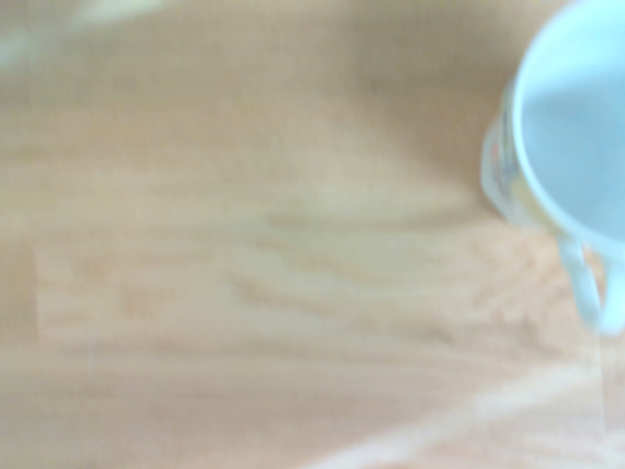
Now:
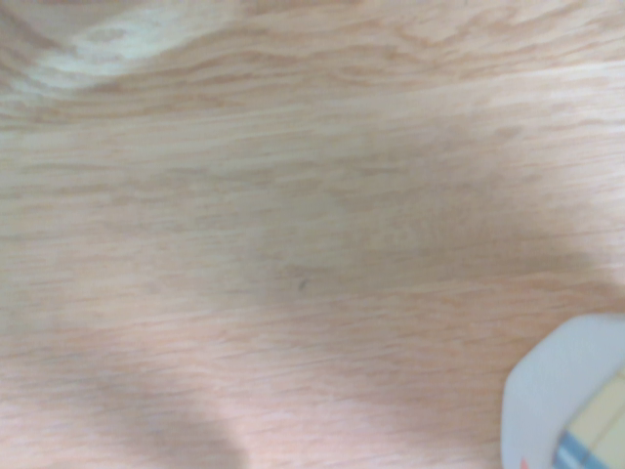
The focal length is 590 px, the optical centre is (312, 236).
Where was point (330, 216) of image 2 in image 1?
[391, 51]
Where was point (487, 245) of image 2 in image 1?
[479, 74]
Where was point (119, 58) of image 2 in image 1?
out of view
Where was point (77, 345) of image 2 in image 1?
[242, 111]
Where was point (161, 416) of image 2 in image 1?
[286, 156]
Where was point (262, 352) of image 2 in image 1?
[346, 124]
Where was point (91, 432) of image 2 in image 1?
[245, 161]
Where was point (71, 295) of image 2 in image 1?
[241, 82]
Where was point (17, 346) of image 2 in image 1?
[207, 108]
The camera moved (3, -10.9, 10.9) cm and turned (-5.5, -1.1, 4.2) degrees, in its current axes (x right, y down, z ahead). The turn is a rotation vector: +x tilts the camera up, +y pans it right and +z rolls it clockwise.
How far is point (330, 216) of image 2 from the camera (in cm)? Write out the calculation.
Same point in image 1: (391, 51)
Lens distortion: small
Corrected for the turn = (391, 51) rotated by (5.5, 1.1, -4.2) degrees = (389, -20)
Disparity in y = -20 - 216 = -236 px
Pixels from centre = -20 - 236 = -256 px
Depth = (focal length * move down - pixels from centre * move ahead) / disparity = (590 * (-10.9) - (-256) * 10.9) / (-236) = (-6431 - (-2790.4)) / (-236) = -3640.6 / (-236) = 15.4 cm
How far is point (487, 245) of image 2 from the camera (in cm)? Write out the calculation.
Same point in image 1: (479, 74)
Lens distortion: small
Corrected for the turn = (479, 74) rotated by (5.5, 1.1, -4.2) degrees = (482, -3)
Disparity in y = -3 - 245 = -248 px
Pixels from centre = -3 - 236 = -239 px
Depth = (focal length * move down - pixels from centre * move ahead) / disparity = (590 * (-10.9) - (-239) * 10.9) / (-248) = (-6431 - (-2605.1)) / (-248) = -3825.9 / (-248) = 15.4 cm
